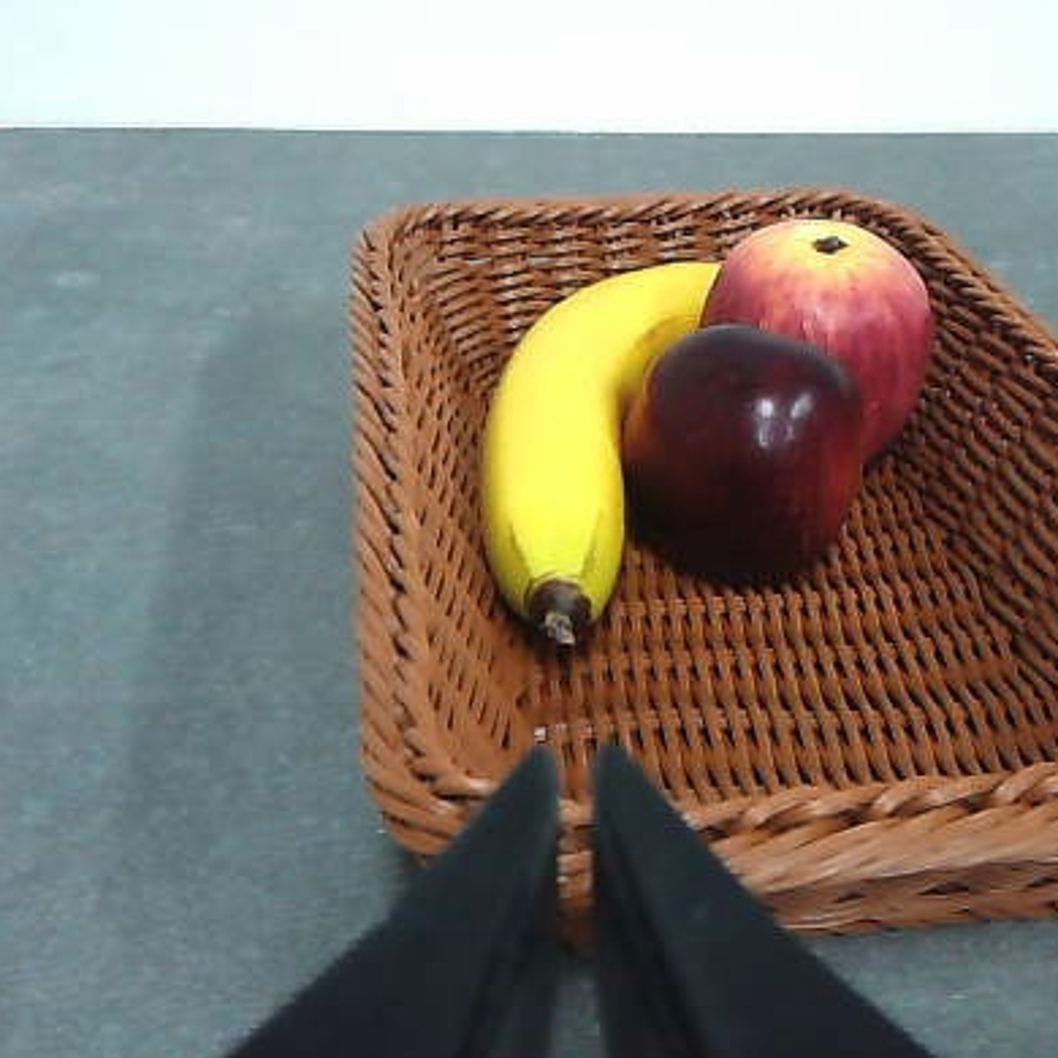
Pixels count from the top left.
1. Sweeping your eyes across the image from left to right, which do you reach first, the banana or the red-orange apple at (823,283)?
the banana
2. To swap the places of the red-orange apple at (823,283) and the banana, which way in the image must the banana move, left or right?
right
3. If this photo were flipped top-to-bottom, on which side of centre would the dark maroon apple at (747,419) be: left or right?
right
